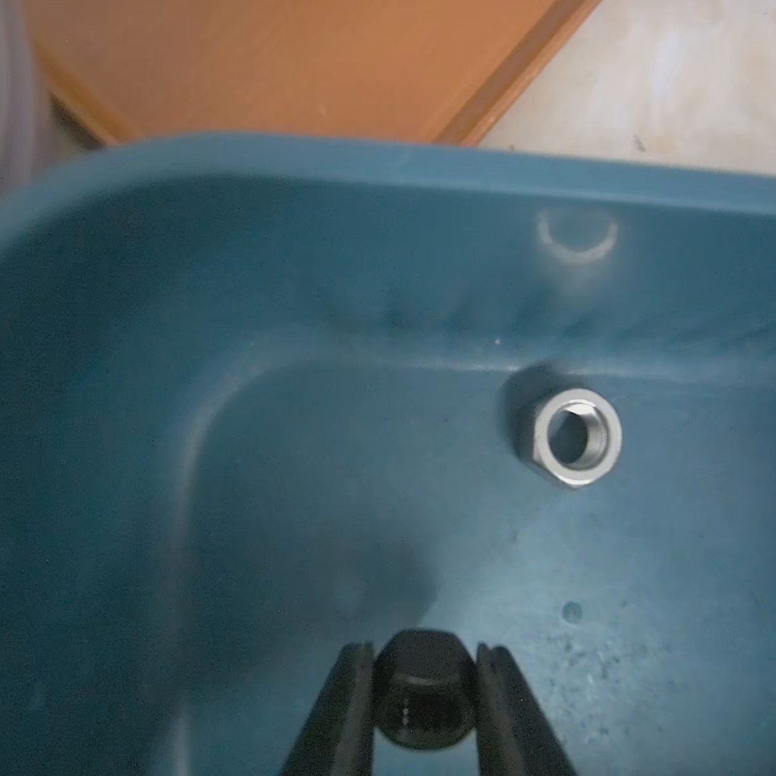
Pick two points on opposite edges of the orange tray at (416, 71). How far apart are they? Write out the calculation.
Real span ≈ 12.9 cm
Edges: (44, 72), (537, 72)
Apparent span = 537 - 44 = 493 px
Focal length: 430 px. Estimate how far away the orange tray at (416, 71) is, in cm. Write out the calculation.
Distance from the camera = focal length × real span / apparent span = 430 × 12.9 / 493 = 11.3 cm
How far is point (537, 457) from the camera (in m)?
0.11
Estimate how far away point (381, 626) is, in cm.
11.4
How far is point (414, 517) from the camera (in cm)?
11.5
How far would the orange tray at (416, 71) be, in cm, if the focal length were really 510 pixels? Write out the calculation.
Distance from the camera = focal length × real span / apparent span = 510 × 12.9 / 493 = 13.3 cm
